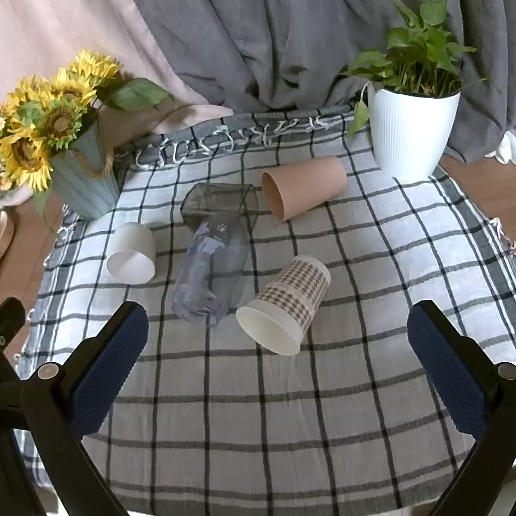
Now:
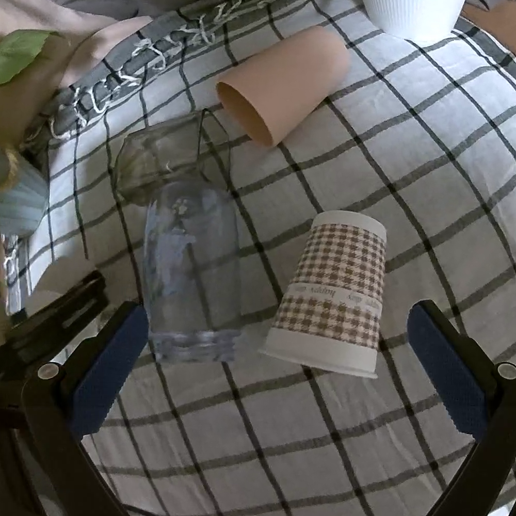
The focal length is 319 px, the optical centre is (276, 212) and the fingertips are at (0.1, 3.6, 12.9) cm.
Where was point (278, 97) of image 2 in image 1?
[296, 191]
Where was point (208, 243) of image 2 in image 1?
[225, 261]
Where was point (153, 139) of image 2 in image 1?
[211, 192]
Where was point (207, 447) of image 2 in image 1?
[170, 386]
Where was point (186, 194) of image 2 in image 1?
[226, 224]
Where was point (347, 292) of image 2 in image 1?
[295, 290]
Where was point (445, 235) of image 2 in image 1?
[371, 295]
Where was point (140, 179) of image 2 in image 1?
[195, 210]
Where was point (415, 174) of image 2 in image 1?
[363, 258]
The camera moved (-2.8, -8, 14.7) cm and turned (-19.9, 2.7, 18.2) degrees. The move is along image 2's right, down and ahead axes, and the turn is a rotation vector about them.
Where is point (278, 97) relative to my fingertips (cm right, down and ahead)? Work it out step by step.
Same point in image 1: (296, 191)
Lens distortion: too large to triangulate
Depth: about 22.9 cm
Right of the camera: about 0.1 cm
Down from the camera: about -8.7 cm
From the fingertips = (right, down, depth) - fingertips = (0.1, -8.7, 22.9) - (0.1, 3.6, 12.9) = (0.0, -12.3, 10.0) cm
Between the fingers? no
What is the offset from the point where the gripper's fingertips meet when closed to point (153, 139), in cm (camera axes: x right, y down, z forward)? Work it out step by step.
Same point in image 1: (211, 192)
Lens distortion: too large to triangulate
Depth: about 25.3 cm
Right of the camera: about -10.5 cm
Down from the camera: about -6.2 cm
From the fingertips = (right, down, depth) - fingertips = (-10.5, -6.2, 25.3) - (0.1, 3.6, 12.9) = (-10.6, -9.8, 12.4) cm
Between the fingers? no
